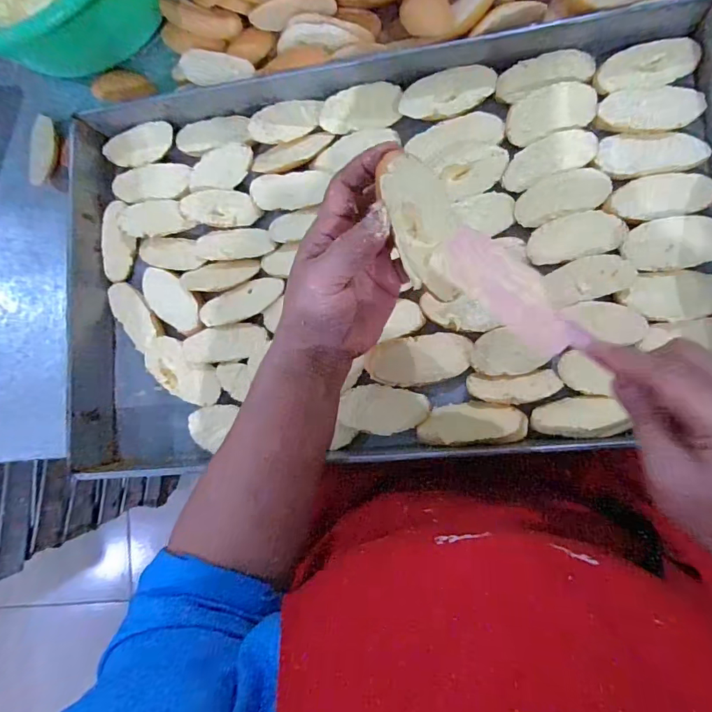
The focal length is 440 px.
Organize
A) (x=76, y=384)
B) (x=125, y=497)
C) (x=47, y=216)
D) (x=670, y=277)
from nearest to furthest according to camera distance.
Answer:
(x=670, y=277), (x=76, y=384), (x=47, y=216), (x=125, y=497)

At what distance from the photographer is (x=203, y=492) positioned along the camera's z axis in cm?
31.0

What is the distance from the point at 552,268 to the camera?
0.37 m

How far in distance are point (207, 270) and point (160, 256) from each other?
2.13 inches

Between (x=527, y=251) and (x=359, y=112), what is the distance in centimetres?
21.5

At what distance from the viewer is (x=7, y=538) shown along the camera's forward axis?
27.83 inches

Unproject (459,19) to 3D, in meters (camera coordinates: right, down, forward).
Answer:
(0.096, -0.312, 0.379)

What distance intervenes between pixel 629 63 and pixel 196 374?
0.50 meters

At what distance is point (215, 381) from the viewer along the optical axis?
44.6 centimetres

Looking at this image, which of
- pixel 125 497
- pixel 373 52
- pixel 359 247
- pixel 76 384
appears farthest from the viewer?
pixel 125 497

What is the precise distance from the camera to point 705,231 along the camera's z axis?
33.8 cm

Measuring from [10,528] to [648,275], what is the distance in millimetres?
891

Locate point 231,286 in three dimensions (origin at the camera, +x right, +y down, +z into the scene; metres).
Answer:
(-0.123, -0.072, 0.452)

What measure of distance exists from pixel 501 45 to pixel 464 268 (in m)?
0.27

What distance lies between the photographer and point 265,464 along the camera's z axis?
297mm

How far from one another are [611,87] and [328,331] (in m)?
0.35

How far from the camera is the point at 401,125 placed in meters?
0.42

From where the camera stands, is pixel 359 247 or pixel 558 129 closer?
pixel 359 247

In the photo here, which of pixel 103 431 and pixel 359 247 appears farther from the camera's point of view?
pixel 103 431

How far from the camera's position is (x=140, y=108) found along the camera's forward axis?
1.477ft

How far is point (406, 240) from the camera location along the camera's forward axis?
0.25m

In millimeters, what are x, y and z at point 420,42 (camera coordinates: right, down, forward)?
(62, -296, 390)

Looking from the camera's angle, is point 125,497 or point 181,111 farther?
point 125,497
